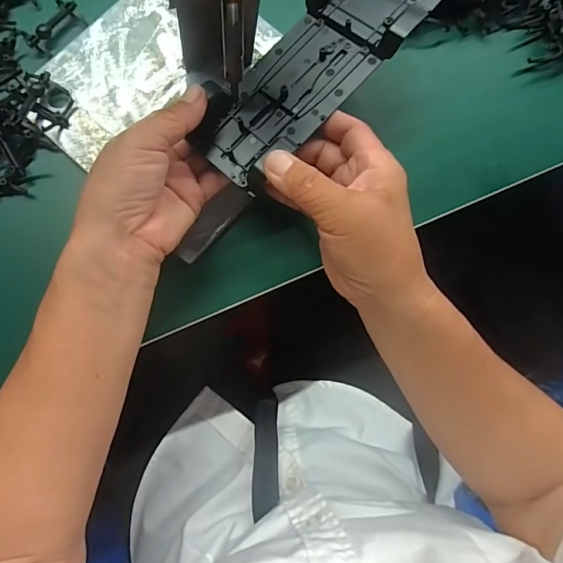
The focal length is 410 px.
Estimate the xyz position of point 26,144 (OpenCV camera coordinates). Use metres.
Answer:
(-0.197, -0.106, 0.288)

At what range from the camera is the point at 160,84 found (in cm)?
30.7

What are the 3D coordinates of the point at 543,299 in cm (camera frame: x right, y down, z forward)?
(57.4, 2.7, 98.3)

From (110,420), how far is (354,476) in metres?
0.26

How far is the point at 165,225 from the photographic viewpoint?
0.24 m

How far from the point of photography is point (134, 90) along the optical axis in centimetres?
30.4

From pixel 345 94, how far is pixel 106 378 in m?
0.23

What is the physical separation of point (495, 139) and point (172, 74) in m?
0.28

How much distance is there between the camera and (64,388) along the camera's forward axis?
22.5cm

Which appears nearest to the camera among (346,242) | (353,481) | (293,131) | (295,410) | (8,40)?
(346,242)

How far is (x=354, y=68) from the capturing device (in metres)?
0.27

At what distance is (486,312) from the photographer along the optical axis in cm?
102.1

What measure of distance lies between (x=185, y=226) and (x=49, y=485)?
0.16 m

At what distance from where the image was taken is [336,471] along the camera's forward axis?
1.405 feet

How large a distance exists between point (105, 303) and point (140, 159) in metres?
0.08

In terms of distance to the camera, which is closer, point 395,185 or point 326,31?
point 395,185

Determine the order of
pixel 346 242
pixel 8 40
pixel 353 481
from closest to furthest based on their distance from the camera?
1. pixel 346 242
2. pixel 8 40
3. pixel 353 481

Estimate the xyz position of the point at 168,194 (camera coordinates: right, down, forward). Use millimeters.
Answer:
(-76, -59, 261)

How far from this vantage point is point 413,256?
0.776ft

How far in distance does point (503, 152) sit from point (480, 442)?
22.8 cm

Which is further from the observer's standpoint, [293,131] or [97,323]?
[293,131]

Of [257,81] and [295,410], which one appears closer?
[257,81]

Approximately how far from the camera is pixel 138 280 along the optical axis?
0.24 metres
